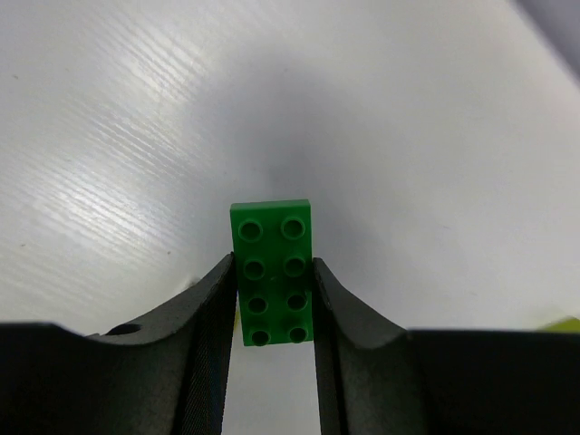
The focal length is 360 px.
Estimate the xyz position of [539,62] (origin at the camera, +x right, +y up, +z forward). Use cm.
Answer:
(13.0, 8.1, 18.2)

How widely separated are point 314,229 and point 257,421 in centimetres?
13.3

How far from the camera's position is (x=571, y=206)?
0.21 m

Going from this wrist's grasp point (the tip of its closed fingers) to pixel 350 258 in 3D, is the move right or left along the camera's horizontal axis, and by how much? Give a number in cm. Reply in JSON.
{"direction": "right", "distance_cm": 4.1}

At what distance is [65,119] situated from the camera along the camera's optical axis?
156mm

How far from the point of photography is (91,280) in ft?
0.59

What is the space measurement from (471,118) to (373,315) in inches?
5.75

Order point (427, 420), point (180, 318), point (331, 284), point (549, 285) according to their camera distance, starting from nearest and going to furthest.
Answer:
point (427, 420) → point (180, 318) → point (331, 284) → point (549, 285)

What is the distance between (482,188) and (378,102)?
0.08m

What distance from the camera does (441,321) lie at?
0.736ft

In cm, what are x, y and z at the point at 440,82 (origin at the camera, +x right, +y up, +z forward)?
(7.7, 6.9, 17.7)

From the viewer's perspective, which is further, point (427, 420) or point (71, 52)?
point (71, 52)

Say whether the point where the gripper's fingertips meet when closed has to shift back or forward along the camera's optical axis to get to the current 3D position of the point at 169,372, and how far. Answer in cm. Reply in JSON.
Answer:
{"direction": "back", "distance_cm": 8.6}

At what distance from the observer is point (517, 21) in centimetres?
17.3

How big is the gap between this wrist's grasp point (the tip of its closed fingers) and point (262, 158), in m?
0.06

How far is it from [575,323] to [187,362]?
275mm

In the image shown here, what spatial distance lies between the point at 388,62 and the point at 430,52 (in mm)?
22

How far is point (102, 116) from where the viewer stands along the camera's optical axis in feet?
0.52

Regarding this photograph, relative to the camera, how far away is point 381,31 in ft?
0.54

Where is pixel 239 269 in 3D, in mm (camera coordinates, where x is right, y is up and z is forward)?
(-19, -20, 140)

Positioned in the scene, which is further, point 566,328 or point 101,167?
point 566,328

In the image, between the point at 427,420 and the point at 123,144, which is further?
the point at 123,144

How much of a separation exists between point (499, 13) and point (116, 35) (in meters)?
0.18

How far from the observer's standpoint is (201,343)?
0.09m

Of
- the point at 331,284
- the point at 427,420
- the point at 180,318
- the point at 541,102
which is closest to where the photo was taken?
the point at 427,420

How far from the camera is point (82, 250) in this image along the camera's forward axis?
175 millimetres

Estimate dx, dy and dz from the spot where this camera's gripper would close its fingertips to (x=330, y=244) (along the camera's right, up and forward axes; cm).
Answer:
(2.9, 0.4, 4.6)
